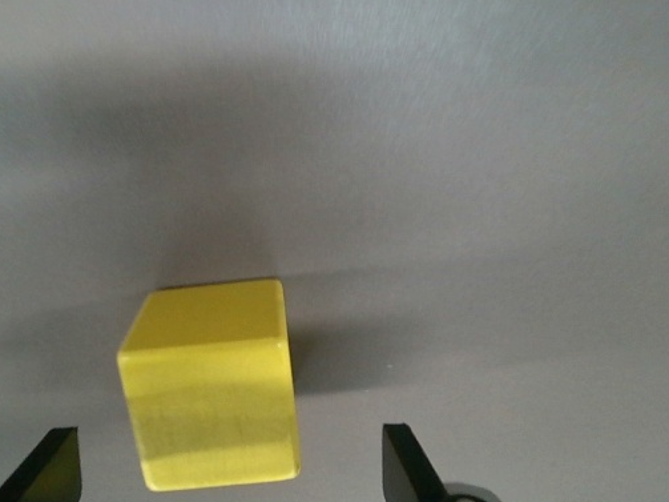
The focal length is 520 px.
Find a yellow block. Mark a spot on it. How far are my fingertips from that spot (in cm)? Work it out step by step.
Where the fingertips would meet: pixel (231, 434), depth ≈ 16.4 cm
Yellow block: pixel (204, 364), depth ≈ 14.8 cm
Forward = object depth − fingertip depth = 14.8 − 16.4 = -1.6 cm
Right of the fingertips ≈ -0.7 cm
Down from the fingertips ≈ -2.6 cm
Total distance = √(forward² + right² + down²) = √((-1.6)² + (-0.7)² + (-2.6)²) = 3.1 cm
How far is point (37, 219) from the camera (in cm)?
18.4
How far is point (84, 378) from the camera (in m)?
0.203
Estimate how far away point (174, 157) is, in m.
0.177
